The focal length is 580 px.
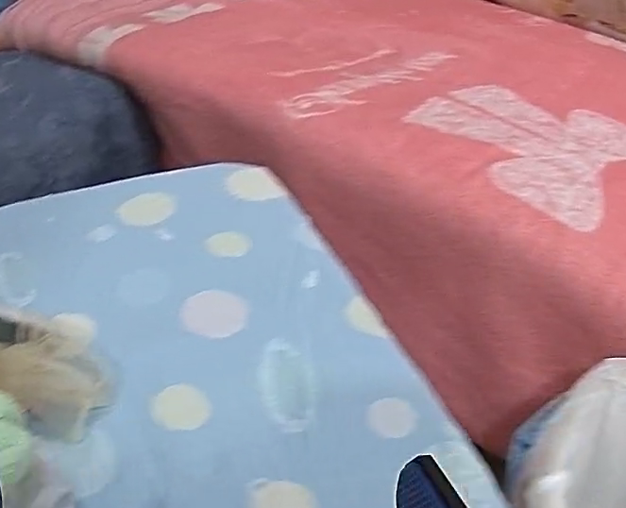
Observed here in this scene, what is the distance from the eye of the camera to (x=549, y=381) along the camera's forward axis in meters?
0.450

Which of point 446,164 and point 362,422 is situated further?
point 446,164

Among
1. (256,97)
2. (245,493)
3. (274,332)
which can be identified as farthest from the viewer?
(256,97)

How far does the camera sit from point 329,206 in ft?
1.834

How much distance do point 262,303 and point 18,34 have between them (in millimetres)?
809

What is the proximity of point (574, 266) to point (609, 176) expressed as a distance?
6.23 inches

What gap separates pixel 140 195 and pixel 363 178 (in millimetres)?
202

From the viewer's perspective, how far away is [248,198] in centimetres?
52.4

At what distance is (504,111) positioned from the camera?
600 mm

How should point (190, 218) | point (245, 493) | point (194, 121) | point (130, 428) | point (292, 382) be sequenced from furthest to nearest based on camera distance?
1. point (194, 121)
2. point (190, 218)
3. point (292, 382)
4. point (130, 428)
5. point (245, 493)

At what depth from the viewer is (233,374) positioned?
14.17 inches

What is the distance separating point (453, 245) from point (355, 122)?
0.510 feet

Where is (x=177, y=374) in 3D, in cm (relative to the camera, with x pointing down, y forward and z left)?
(7.6, 35.6, 8.4)

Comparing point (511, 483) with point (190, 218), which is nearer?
point (511, 483)

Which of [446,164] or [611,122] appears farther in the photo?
[611,122]

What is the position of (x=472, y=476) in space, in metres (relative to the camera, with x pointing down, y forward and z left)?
(0.123, 0.312, -0.096)

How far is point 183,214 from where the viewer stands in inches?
19.53

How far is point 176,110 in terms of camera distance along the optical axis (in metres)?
0.693

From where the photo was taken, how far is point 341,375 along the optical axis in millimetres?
366

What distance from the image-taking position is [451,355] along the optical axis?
516 millimetres

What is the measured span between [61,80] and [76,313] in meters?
0.529

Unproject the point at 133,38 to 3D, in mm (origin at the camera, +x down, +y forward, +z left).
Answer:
(-309, 758, 239)

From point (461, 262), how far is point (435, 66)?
323mm
